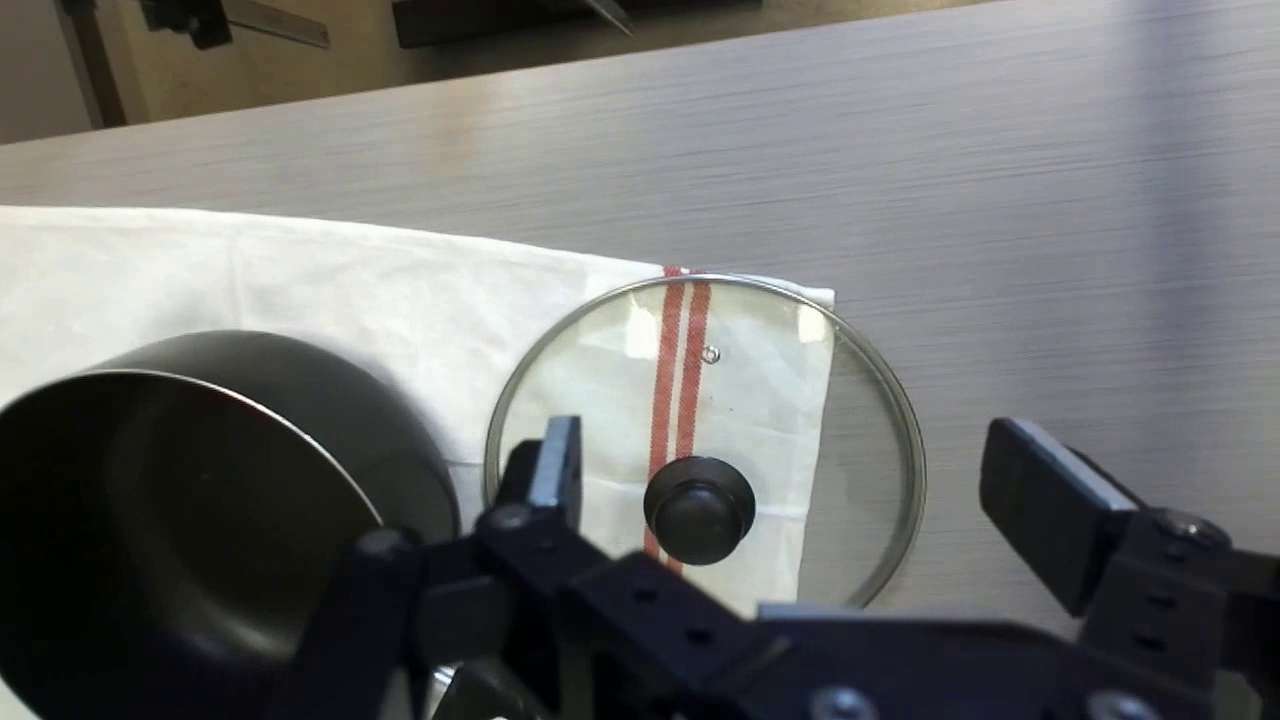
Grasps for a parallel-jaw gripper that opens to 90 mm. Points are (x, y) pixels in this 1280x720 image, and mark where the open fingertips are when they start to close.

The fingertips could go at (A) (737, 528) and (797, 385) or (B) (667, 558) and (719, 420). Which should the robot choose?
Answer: B

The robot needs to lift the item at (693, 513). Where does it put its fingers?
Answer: [[627, 486], [773, 499]]

